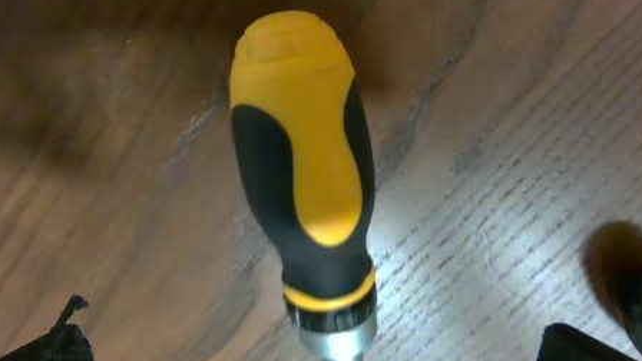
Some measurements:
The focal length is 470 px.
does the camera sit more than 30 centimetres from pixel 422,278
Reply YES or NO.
NO
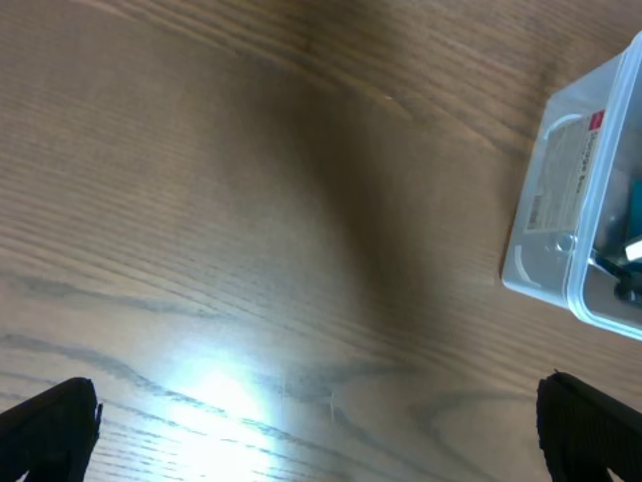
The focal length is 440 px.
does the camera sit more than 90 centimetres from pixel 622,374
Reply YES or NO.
NO
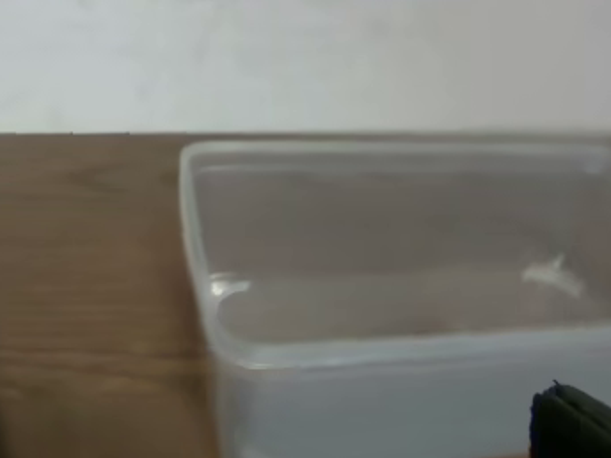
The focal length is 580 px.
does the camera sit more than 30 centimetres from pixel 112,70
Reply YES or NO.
YES
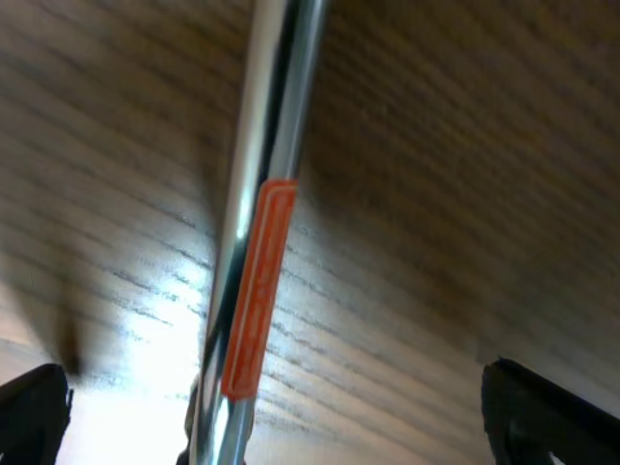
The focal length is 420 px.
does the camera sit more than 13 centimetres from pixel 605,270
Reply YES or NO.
NO
